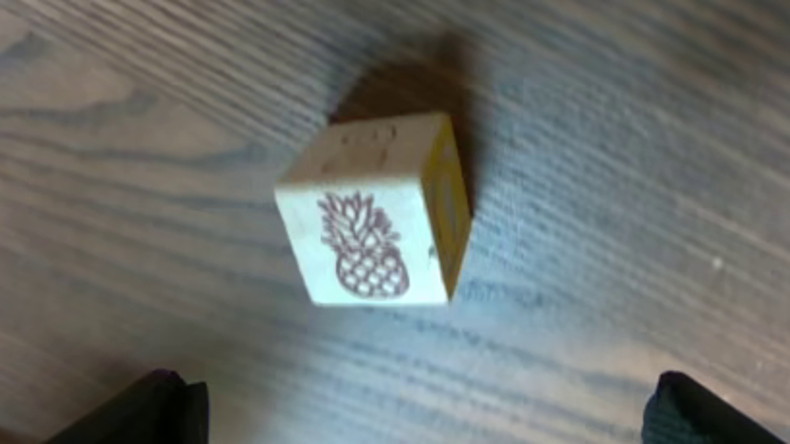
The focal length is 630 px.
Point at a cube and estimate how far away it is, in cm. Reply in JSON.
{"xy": [371, 197], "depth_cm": 11.6}
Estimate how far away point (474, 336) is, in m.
0.17
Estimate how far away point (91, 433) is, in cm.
7.0
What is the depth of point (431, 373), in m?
0.18
